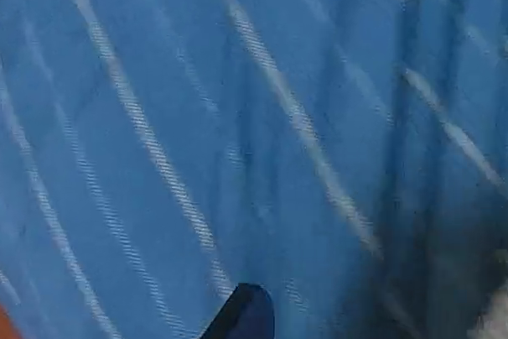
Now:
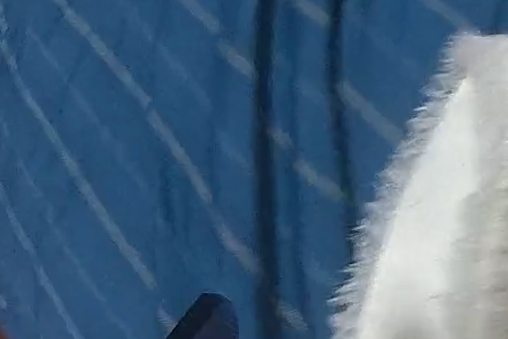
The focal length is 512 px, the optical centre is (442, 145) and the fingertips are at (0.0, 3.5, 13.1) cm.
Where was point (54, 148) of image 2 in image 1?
[82, 20]
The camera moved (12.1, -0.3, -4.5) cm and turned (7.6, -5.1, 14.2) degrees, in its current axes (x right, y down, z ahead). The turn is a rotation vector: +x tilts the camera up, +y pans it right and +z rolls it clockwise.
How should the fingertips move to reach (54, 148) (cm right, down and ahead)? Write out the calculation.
Same point in image 1: (82, 20)
Lens distortion: too large to triangulate
Depth ~ 23.7 cm
Right of the camera ~ -22.9 cm
Down from the camera ~ 0.2 cm
From the fingertips = (right, down, depth) - fingertips = (-22.9, 0.2, 23.7) - (0.0, 3.5, 13.1) = (-22.9, -3.3, 10.6) cm
Between the fingers? no
